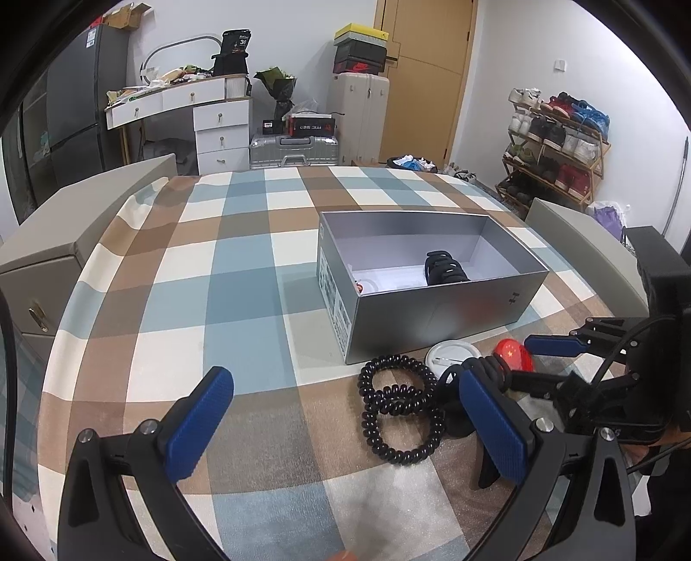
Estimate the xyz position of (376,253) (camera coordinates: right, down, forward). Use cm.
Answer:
(2.8, -3.7, 23.8)

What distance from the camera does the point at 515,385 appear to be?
6.29 inches

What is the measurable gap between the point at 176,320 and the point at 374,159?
164.2 centimetres

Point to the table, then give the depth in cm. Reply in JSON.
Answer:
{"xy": [242, 276], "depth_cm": 22.9}

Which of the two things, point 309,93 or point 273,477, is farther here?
point 309,93

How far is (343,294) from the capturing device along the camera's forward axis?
15.8 cm

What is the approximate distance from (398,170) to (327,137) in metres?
0.925

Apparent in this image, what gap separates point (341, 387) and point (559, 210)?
1.918 ft

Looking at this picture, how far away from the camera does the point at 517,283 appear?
6.78 inches

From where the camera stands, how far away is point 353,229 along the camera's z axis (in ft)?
0.703

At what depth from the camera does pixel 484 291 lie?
16.2cm

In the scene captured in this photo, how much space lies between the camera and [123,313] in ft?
0.578

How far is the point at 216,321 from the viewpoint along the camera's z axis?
0.188 m

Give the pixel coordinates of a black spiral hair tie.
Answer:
(400, 408)

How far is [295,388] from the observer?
0.518 ft

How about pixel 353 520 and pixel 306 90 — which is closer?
pixel 353 520

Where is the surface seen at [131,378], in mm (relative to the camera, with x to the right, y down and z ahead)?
(-154, 60, 138)

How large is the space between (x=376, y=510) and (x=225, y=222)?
12.76 inches

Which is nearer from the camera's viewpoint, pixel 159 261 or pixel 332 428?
pixel 332 428
